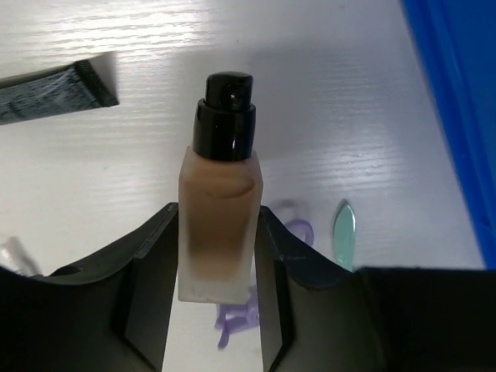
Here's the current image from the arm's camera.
Input: Determine which is closer to the fingertips between the blue tray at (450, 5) and the bottle.
Output: the bottle
